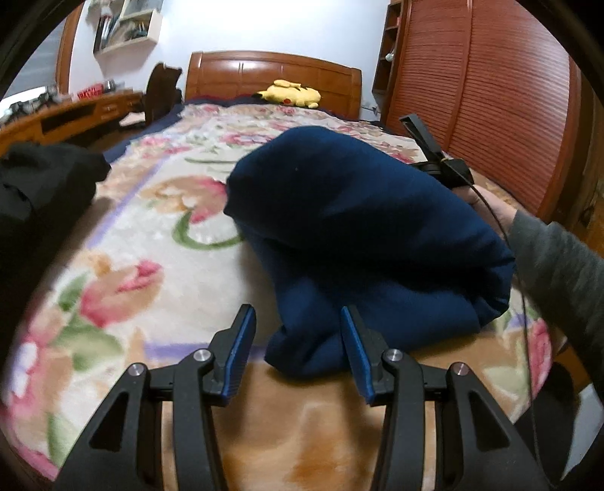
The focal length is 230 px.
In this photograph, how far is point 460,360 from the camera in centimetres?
13.0

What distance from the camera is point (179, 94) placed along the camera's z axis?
132.0cm

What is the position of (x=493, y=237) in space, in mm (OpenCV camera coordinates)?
(135, -9, 120)

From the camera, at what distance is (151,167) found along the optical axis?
39.0cm

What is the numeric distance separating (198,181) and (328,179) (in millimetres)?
313

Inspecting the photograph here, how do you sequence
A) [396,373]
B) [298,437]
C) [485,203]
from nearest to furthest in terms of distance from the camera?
[396,373] → [298,437] → [485,203]

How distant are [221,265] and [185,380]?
148 mm

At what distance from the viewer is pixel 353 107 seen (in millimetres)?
1741

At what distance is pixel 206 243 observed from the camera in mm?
231

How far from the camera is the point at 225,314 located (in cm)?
15.0

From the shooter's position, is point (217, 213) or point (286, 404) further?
point (217, 213)

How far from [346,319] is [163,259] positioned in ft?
0.572

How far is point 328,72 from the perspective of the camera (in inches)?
60.71

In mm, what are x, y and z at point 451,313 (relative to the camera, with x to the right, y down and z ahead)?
(101, 42, 127)

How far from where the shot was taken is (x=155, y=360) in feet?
0.351

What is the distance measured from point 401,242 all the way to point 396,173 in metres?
0.037

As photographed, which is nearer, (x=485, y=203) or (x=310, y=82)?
(x=485, y=203)

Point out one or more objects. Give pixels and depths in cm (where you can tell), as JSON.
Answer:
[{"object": "wooden headboard", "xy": [272, 72], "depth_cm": 144.5}, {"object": "navy blue garment", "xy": [362, 234], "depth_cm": 11.5}, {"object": "yellow plush toy", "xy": [291, 93], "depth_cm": 140.2}, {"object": "slatted wardrobe", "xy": [491, 94]}, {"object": "floral bedspread", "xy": [159, 234], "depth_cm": 22.5}]
